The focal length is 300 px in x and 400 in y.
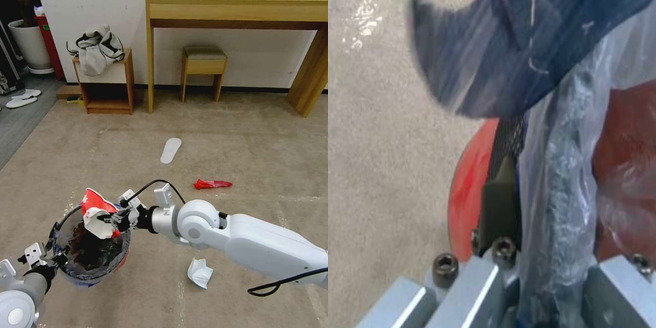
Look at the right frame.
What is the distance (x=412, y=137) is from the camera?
432mm

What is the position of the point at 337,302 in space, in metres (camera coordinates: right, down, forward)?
(-0.186, 0.125, 0.351)

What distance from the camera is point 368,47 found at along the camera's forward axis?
17.26 inches

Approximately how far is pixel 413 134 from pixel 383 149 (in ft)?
0.150

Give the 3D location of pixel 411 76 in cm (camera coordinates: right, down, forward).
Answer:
(-12.2, -10.0, 45.2)

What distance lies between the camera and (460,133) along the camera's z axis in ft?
1.510

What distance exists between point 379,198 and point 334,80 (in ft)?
0.457

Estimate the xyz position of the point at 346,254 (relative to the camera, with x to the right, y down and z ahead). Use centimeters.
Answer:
(-18.2, 8.5, 36.6)

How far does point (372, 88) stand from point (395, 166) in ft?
0.306

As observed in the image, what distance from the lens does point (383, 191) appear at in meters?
0.400

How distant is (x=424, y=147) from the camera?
1.427ft

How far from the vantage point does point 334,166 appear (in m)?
0.385

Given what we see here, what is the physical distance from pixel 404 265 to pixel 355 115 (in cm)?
16.9

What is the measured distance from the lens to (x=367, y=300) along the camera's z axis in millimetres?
363

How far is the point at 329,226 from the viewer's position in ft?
1.202

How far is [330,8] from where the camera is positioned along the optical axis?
0.430m
